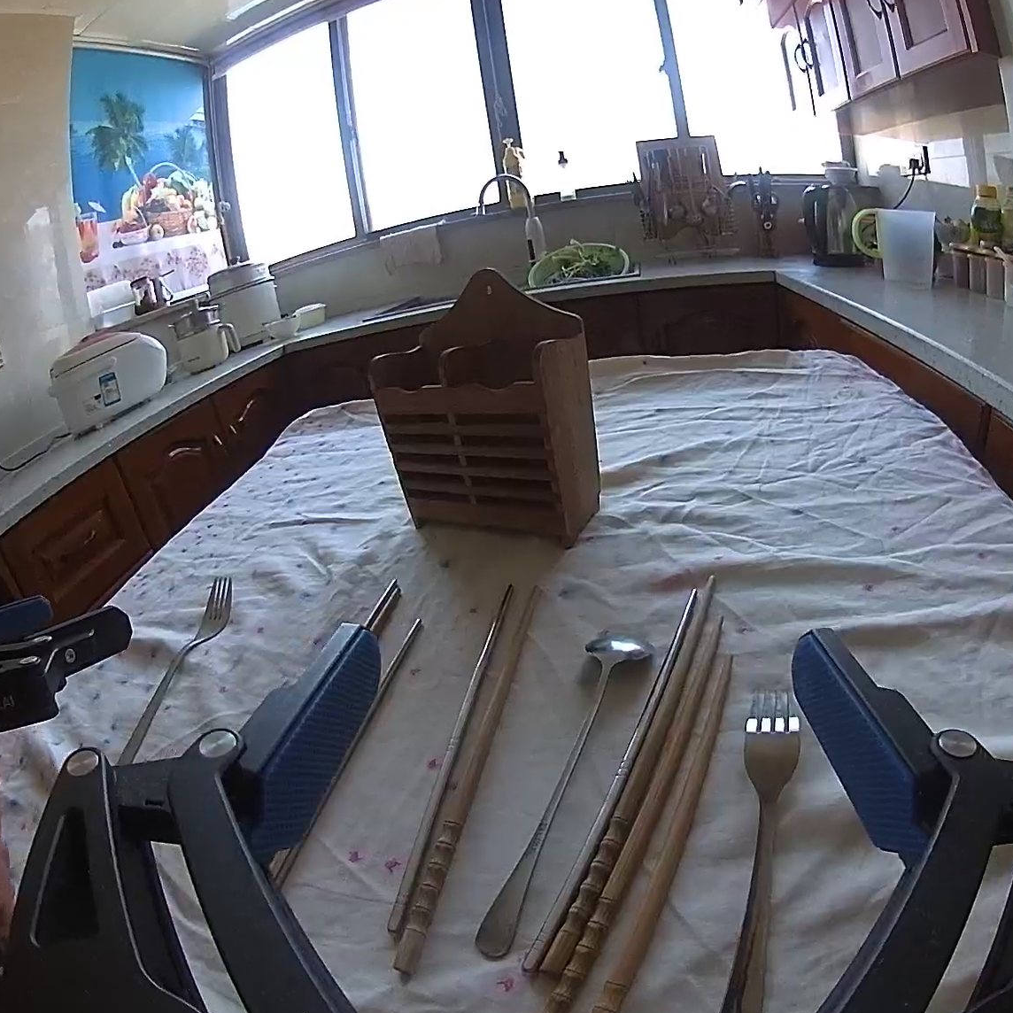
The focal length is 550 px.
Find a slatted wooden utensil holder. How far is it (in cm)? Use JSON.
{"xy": [489, 437], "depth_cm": 35.4}
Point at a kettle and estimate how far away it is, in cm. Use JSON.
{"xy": [834, 225], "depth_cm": 120.4}
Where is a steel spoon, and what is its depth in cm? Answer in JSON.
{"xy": [573, 765], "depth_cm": 21.1}
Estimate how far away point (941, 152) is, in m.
1.063
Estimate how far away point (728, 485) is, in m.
0.409
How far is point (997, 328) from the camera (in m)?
0.571
